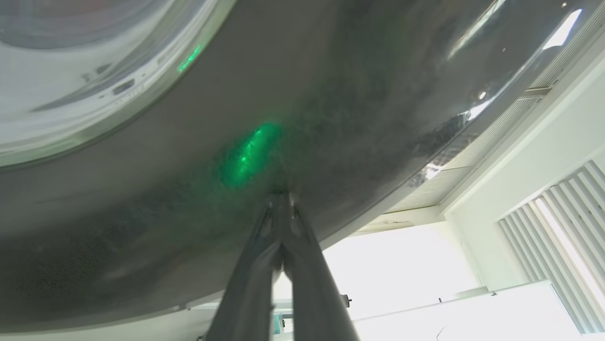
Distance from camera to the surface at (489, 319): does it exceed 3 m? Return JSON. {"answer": false}
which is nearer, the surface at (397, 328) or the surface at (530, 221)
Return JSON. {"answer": "surface at (397, 328)"}
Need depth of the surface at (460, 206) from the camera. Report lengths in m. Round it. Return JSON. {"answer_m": 2.7}
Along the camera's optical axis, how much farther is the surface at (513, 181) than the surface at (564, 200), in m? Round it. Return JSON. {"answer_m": 0.3}
